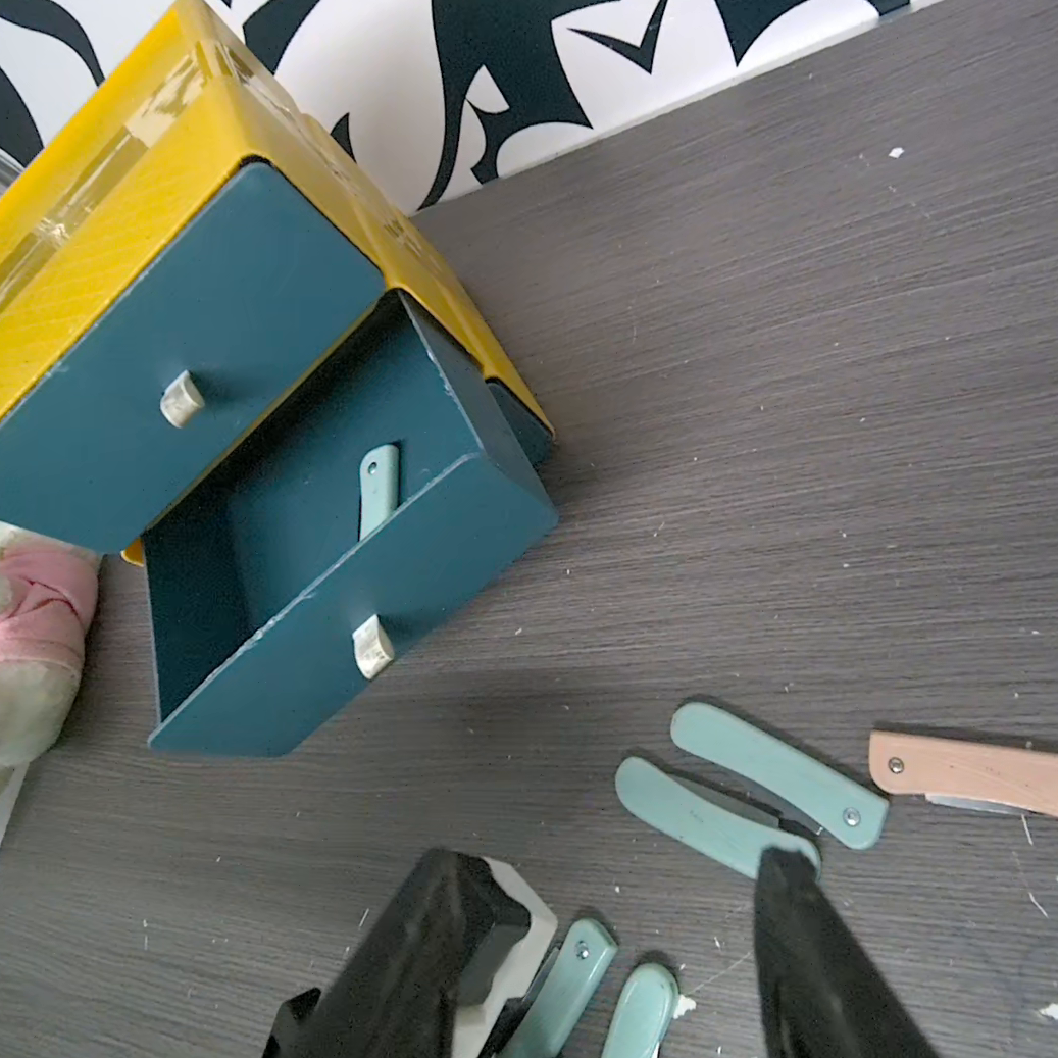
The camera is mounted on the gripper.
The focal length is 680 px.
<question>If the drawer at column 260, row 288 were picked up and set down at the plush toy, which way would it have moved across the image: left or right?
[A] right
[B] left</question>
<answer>[B] left</answer>
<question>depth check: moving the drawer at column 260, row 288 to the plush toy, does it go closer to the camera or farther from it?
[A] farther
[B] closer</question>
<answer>[A] farther</answer>
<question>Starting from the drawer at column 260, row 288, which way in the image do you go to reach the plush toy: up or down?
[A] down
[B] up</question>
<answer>[A] down</answer>
